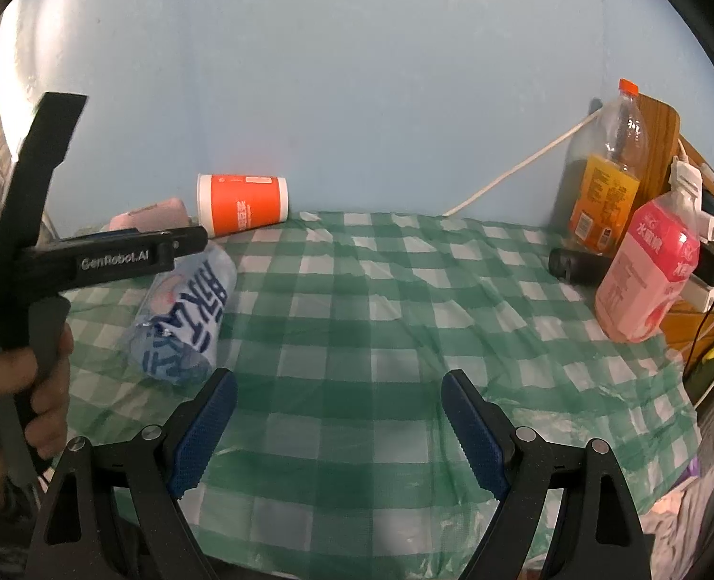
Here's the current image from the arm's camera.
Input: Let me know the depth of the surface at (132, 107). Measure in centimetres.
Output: 28.1 cm
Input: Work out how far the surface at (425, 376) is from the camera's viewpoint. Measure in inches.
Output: 8.3 in
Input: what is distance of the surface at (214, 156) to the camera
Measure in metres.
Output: 0.351 m
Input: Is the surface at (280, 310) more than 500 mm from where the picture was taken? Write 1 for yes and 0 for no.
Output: 0
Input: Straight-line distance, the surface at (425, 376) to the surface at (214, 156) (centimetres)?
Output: 38.7 cm
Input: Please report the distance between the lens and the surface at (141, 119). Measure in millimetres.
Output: 297 mm
